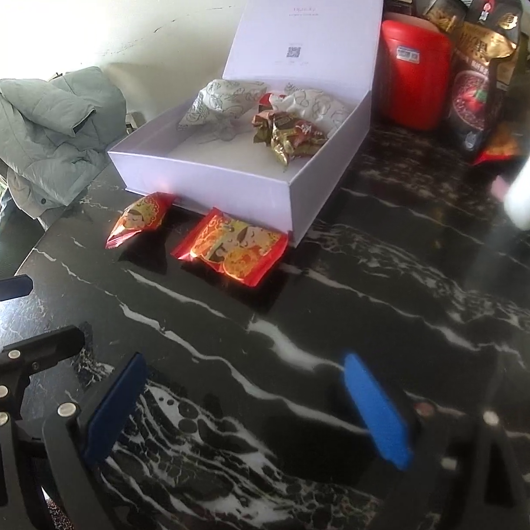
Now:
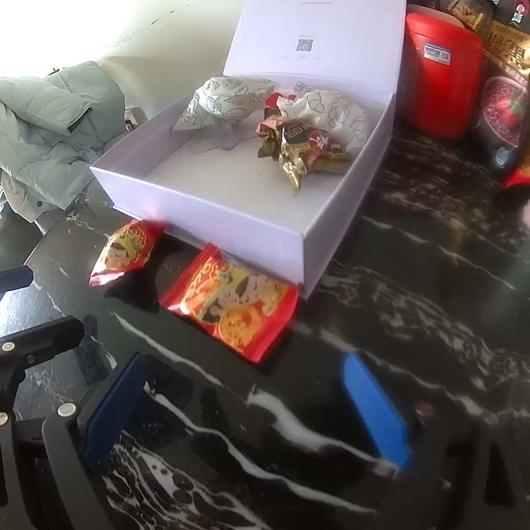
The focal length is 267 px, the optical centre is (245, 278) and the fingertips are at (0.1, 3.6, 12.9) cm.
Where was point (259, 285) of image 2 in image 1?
[256, 233]
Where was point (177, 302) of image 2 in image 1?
[187, 251]
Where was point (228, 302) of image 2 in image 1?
[230, 246]
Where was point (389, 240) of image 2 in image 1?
[365, 206]
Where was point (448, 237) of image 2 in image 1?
[417, 202]
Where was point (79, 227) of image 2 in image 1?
[92, 207]
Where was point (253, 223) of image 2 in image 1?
[251, 178]
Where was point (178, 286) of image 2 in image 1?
[187, 240]
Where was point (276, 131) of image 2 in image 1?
[268, 120]
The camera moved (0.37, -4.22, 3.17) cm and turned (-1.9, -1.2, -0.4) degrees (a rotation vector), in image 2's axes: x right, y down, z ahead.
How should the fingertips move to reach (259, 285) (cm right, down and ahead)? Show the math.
In image 1: (256, 233)
Lens distortion: small
With the camera's turn undone = (256, 233) rotated by (1.9, 1.2, 0.4) degrees = (262, 224)
Disparity in y = 224 - 285 = -61 px
Pixels from centre = 224 - 278 = -54 px
Depth = (focal length * move down - pixels from centre * move ahead) / disparity = (267 * (-4.22) - (-54) * 3.17) / (-61) = (-1126.74 - (-171.18)) / (-61) = -955.56 / (-61) = 15.7 cm
Right of the camera = (x - centre x) * depth / focal length = (259 - 245) * 15.7 / 267 = 0.8 cm
Down from the camera = (y - centre y) * depth / focal length = (285 - 278) * 15.7 / 267 = 0.4 cm
Offset = (right, down, depth) - fingertips = (0.8, 0.4, 15.7) - (0.1, 3.6, 12.9) = (0.7, -3.2, 2.8) cm
Would the fingertips close on that exact spot? no
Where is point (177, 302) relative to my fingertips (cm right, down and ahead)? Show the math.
In image 1: (187, 251)
Lens distortion: small
With the camera's turn undone = (187, 251) rotated by (1.9, 1.2, 0.4) degrees = (193, 242)
Disparity in y = 242 - 302 = -60 px
Pixels from centre = 242 - 278 = -36 px
Depth = (focal length * move down - pixels from centre * move ahead) / disparity = (267 * (-4.22) - (-36) * 3.17) / (-60) = (-1126.74 - (-114.12)) / (-60) = -1012.62 / (-60) = 16.9 cm
Right of the camera = (x - centre x) * depth / focal length = (177 - 245) * 16.9 / 267 = -4.3 cm
Down from the camera = (y - centre y) * depth / focal length = (302 - 278) * 16.9 / 267 = 1.5 cm
Offset = (right, down, depth) - fingertips = (-4.3, 1.5, 16.9) - (0.1, 3.6, 12.9) = (-4.4, -2.1, 4.0) cm
Would the fingertips close on that exact spot? no
